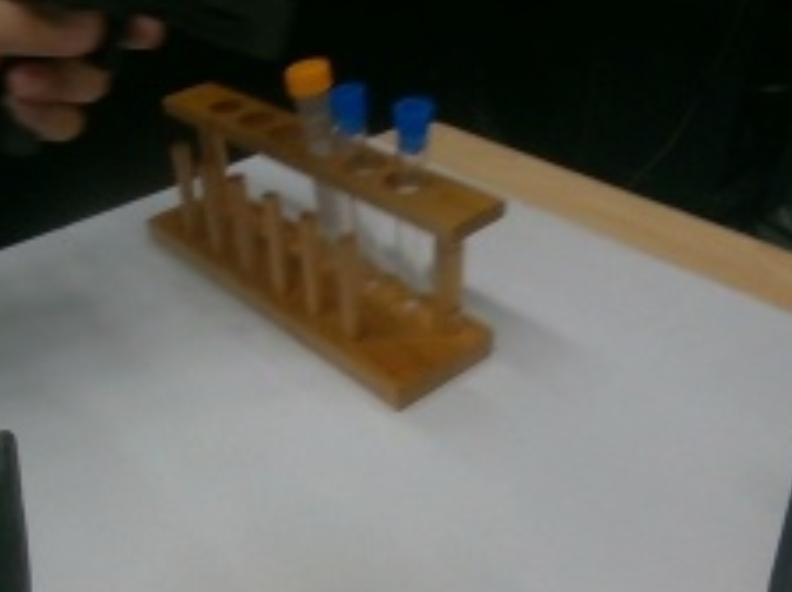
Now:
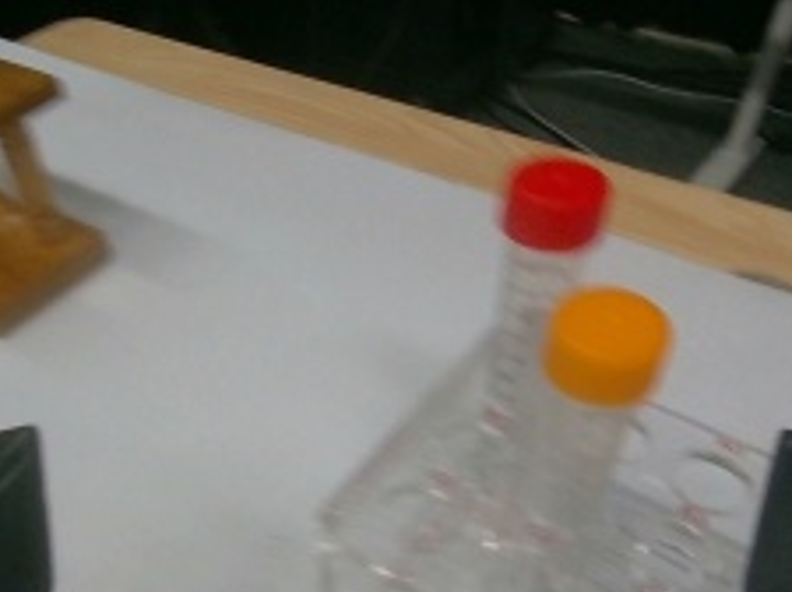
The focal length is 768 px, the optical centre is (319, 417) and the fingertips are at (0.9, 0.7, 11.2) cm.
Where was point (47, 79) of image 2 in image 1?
[498, 203]
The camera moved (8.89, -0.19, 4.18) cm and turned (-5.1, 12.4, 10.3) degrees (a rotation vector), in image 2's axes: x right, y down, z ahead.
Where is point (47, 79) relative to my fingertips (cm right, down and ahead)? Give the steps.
Same point in image 1: (498, 203)
Lens distortion: small
Without the rotation = (498, 203) rotated by (5.1, -12.4, -10.3) degrees = (285, 119)
Disparity in x = 285 - 47 = 238 px
Pixels from centre = 285 - 319 = -34 px
Depth = (focal length × move right - pixels from centre × move ahead) / disparity = (768 × 8.89 - (-34) × 4.18) / 238 = (6827.52 - (-142.12)) / 238 = 6969.64 / 238 = 29.3 cm
Right of the camera ≈ -10.5 cm
Down from the camera ≈ -13.0 cm
From the fingertips = (right, down, depth) - fingertips = (-10.5, -13.0, 29.3) - (0.9, 0.7, 11.2) = (-11.4, -13.7, 18.1) cm
Would the fingertips close on that exact spot? no
